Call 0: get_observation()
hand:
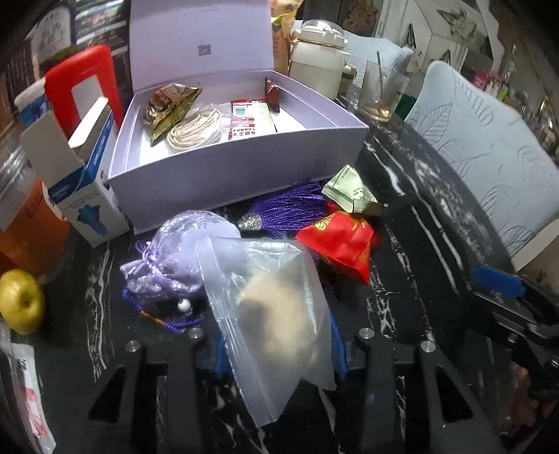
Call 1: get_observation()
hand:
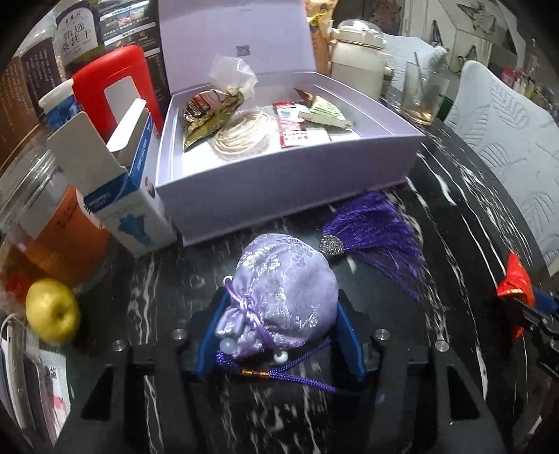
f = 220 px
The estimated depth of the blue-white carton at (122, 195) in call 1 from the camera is 103 millimetres.
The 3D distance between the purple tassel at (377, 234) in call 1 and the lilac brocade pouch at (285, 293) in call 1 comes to 98 millimetres.
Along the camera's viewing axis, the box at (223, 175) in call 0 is 149 millimetres out.
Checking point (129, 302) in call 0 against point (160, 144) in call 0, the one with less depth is point (129, 302) in call 0.
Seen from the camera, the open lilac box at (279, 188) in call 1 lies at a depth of 145 millimetres.
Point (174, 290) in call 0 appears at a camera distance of 100 millimetres.
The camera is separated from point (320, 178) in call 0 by 202 millimetres.
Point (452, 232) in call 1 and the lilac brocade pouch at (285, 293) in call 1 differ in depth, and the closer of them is the lilac brocade pouch at (285, 293) in call 1.
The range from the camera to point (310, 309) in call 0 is 99 millimetres.
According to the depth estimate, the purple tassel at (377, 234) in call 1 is 151 millimetres from the camera.
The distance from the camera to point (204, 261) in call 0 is 105 millimetres.
